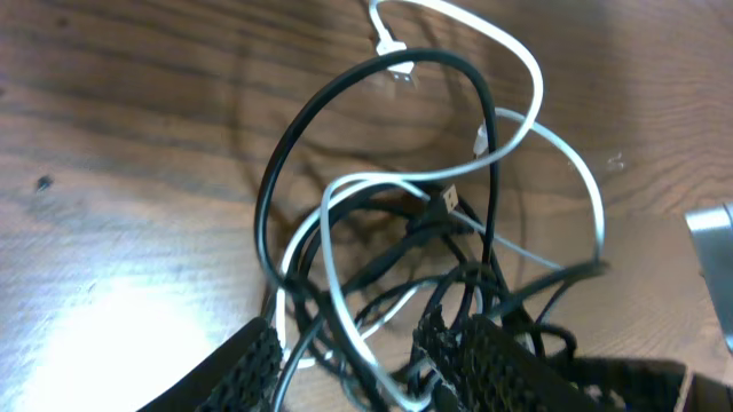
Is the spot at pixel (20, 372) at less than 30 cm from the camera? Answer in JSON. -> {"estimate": true}
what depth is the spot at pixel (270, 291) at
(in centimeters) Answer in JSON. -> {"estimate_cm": 17.5}
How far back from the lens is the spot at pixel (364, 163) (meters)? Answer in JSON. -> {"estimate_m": 0.188}
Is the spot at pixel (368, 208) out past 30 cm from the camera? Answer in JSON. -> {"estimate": false}
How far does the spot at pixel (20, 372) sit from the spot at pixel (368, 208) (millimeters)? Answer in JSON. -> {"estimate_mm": 149}
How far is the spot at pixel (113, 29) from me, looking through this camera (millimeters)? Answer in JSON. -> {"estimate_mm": 127}
